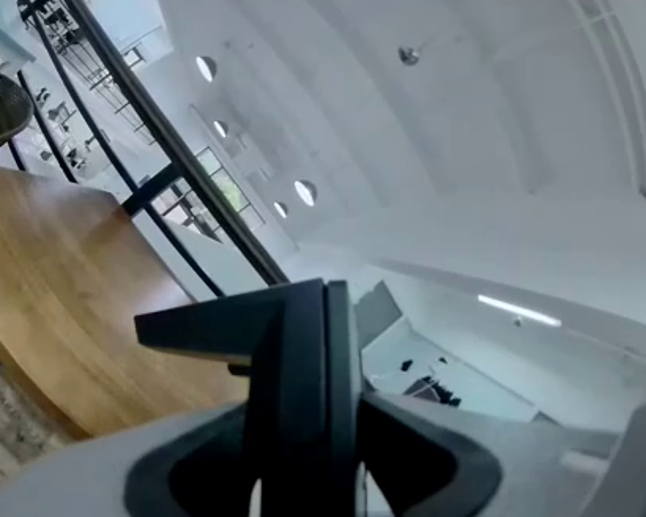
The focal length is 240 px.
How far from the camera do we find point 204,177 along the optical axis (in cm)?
80.4

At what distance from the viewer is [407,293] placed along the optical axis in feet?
14.779

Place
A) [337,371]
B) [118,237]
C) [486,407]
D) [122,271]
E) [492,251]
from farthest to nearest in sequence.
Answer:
[486,407], [492,251], [118,237], [122,271], [337,371]

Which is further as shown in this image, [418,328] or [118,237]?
[418,328]

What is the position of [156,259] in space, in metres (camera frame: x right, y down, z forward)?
(-0.584, -0.008, 0.728)

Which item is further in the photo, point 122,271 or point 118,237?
point 118,237

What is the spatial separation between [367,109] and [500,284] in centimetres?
331.5

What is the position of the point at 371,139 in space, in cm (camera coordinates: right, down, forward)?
(86.3, -210.4, 403.4)

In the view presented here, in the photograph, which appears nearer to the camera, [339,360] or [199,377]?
[339,360]

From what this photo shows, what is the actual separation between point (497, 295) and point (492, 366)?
2093 mm

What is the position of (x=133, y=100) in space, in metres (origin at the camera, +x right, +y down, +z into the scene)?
(-0.708, -0.638, 0.676)

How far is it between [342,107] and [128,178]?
4158 millimetres

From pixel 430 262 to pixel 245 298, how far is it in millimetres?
2804

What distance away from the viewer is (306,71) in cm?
385.3

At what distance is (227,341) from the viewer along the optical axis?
105 millimetres

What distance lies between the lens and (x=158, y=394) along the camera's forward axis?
1.036ft

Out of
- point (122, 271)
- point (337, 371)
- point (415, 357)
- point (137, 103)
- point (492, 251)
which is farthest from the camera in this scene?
point (415, 357)

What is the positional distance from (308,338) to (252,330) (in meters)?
0.027

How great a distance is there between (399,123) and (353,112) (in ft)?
3.023

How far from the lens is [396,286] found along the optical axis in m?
4.413

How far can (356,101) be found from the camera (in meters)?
3.656

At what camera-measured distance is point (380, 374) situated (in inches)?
161.08

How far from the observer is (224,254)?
233.7 cm
